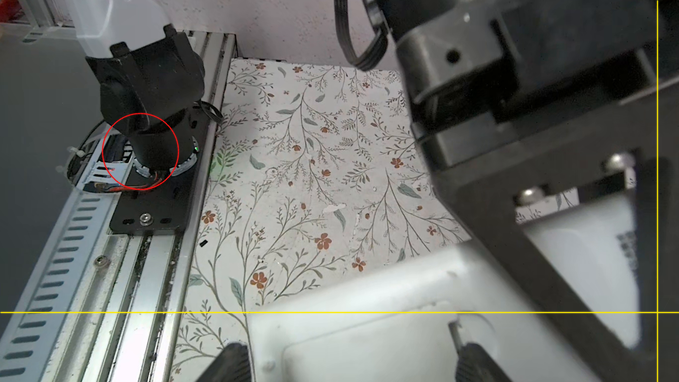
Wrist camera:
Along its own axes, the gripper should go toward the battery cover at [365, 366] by 0.005 m to the right and 0.011 m down.
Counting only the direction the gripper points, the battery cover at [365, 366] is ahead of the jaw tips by 0.006 m.
